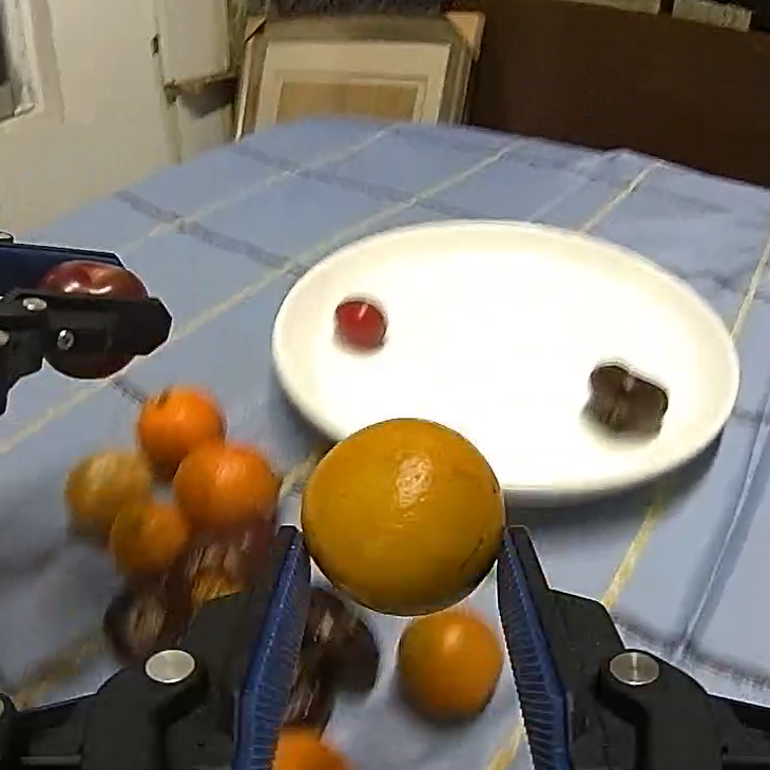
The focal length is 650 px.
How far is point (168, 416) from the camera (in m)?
0.294
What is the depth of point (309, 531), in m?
0.114
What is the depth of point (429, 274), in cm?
43.5
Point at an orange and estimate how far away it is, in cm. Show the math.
Location: (403, 515)
Opposite edges: (335, 446), (476, 587)
Size in pixels = sqrt((476 - 335)^2 + (587 - 446)^2) = 199 px
True size ≈ 3.5 cm
Depth = focal length * true size / size in pixels = 650 * 3.5 / 199 = 11.4 cm
